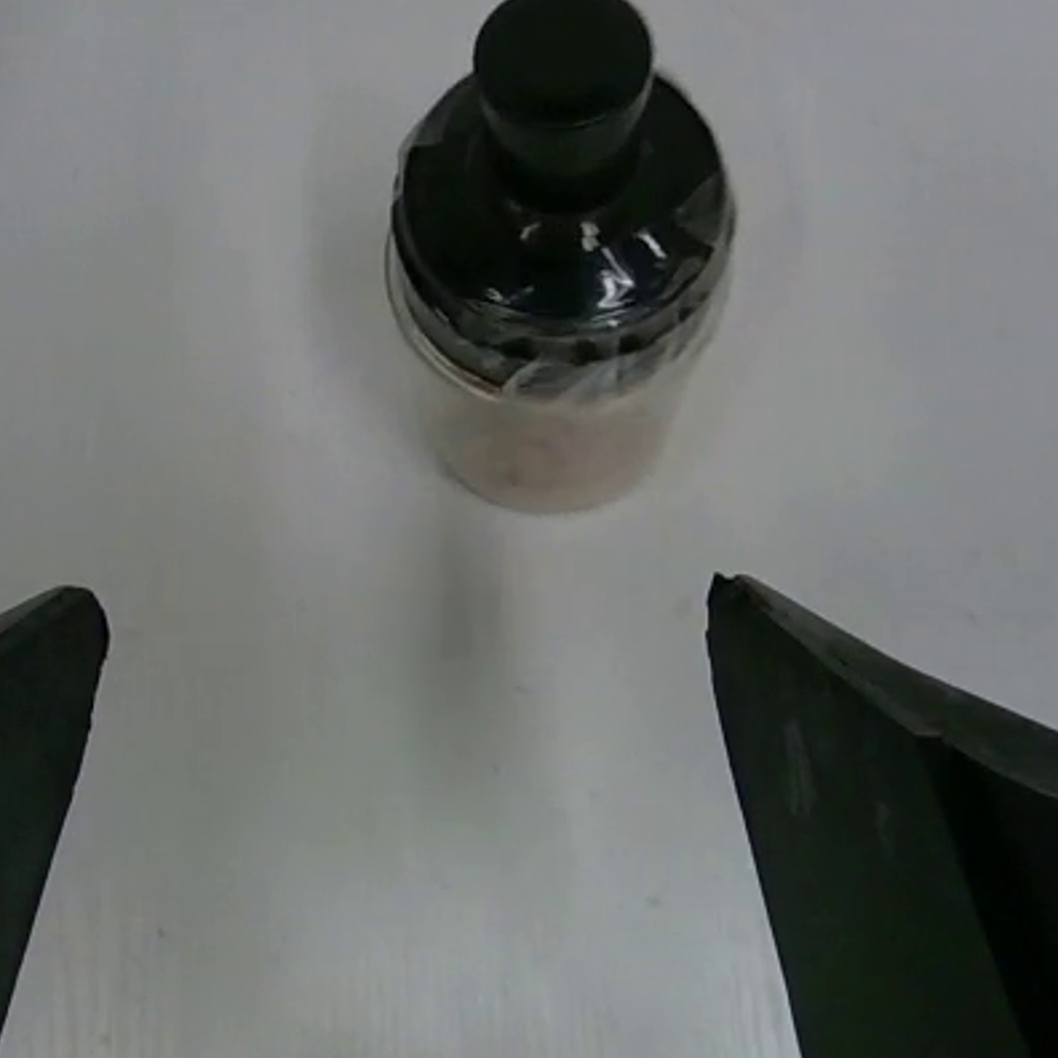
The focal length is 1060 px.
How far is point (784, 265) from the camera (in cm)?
27.9
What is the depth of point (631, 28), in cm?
14.2
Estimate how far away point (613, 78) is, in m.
0.14
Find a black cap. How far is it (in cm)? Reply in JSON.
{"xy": [562, 60], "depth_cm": 14.2}
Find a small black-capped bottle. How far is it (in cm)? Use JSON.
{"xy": [562, 196], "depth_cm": 15.6}
